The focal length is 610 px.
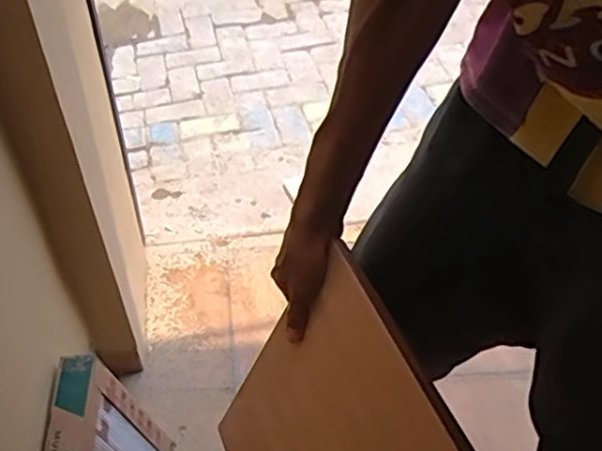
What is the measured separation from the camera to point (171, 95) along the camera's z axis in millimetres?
2288

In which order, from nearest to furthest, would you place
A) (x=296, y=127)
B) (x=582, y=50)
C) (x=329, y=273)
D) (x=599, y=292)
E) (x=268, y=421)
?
(x=582, y=50)
(x=599, y=292)
(x=329, y=273)
(x=268, y=421)
(x=296, y=127)

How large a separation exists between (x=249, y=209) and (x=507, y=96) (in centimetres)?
123.2

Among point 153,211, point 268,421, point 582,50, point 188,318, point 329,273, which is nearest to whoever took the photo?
point 582,50

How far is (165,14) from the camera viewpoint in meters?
2.608

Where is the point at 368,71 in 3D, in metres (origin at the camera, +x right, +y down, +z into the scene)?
(0.052, -0.125, 0.554)

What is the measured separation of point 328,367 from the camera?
2.228 feet

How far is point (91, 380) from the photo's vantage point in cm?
89.8

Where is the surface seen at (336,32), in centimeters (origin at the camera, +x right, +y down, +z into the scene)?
(11.4, -72.7, 254.0)

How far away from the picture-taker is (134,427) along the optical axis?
106.7 cm

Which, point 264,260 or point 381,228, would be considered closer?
point 381,228

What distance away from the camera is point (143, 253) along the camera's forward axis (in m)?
1.572

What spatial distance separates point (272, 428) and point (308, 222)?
11.48 inches

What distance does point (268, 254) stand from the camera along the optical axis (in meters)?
1.593

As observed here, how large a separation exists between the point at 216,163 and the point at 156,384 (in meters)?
0.870

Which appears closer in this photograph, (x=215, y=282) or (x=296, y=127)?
(x=215, y=282)

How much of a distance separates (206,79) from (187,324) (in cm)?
118.0

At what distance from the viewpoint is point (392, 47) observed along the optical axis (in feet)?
1.817

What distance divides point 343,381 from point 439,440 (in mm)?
118

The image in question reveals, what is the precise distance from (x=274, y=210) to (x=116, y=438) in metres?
0.932

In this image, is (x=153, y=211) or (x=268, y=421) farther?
(x=153, y=211)

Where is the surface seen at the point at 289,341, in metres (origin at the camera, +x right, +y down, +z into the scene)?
(-0.015, 0.136, 0.707)

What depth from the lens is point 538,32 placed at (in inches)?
14.99
